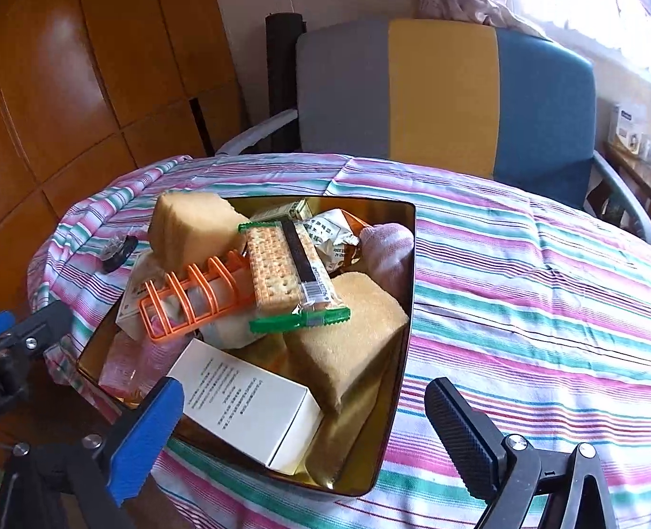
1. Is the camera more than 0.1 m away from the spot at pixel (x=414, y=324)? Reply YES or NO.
YES
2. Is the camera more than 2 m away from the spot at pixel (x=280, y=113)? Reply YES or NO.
NO
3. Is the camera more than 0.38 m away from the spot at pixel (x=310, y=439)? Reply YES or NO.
NO
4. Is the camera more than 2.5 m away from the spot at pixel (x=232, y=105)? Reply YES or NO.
NO
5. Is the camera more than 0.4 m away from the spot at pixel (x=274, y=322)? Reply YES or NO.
NO
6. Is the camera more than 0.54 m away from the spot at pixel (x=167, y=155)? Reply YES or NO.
YES
